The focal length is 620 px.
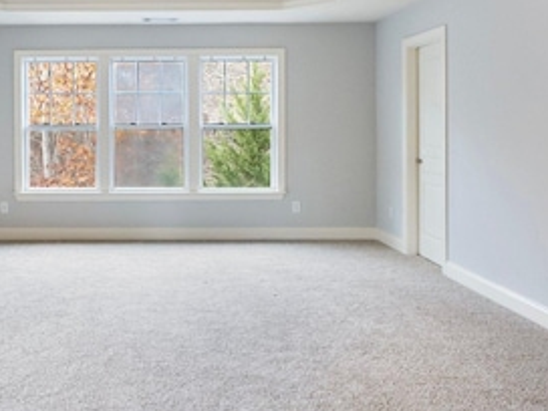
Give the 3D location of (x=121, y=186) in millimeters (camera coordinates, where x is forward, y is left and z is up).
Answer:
(6649, 1670, 208)

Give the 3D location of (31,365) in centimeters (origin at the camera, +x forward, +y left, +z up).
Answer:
(314, 125, -83)

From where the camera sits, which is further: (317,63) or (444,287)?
(317,63)

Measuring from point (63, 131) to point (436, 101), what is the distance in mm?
3719

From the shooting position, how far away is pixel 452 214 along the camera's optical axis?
5.45 m

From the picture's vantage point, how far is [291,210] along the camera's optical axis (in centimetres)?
694

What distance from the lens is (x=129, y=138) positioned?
261 inches

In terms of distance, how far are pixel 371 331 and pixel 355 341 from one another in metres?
0.23

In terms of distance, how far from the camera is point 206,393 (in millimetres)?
2964

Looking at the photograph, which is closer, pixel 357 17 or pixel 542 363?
pixel 542 363

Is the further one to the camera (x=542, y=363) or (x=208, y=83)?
(x=208, y=83)

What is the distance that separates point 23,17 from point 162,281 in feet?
9.57

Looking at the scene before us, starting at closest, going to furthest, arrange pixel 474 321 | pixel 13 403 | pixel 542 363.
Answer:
pixel 13 403 → pixel 542 363 → pixel 474 321

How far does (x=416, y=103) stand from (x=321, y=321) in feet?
9.26

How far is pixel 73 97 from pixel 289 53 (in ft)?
7.83

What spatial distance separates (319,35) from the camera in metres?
6.72

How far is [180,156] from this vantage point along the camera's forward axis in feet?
22.1

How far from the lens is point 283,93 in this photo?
674 centimetres

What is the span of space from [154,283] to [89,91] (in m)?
2.64

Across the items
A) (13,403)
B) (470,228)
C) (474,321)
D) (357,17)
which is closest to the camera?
(13,403)

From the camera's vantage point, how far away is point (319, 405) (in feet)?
9.63

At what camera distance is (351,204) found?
277 inches

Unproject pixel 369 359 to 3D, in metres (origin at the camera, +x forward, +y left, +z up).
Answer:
(3.56, -0.46, -0.78)
